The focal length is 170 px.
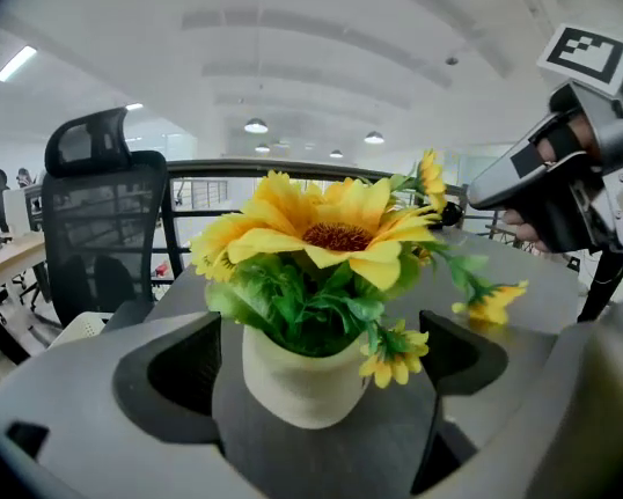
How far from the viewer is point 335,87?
3.346 m

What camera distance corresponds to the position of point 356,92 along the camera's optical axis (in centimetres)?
344.9

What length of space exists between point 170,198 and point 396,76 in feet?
16.429

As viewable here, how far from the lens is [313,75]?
9.756 feet

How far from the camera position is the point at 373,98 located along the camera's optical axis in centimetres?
363.3

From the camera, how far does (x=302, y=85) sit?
10.747ft

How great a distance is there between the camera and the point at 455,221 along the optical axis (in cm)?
76.0

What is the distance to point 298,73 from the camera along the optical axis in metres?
2.904

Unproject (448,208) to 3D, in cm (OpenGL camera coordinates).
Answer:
(75.4, 21.0, -78.9)

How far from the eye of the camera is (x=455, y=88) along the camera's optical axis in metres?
2.416

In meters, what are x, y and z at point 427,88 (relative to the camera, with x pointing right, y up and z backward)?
(2.863, 3.974, -2.764)

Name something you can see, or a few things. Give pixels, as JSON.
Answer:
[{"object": "cream pot", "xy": [300, 381]}]
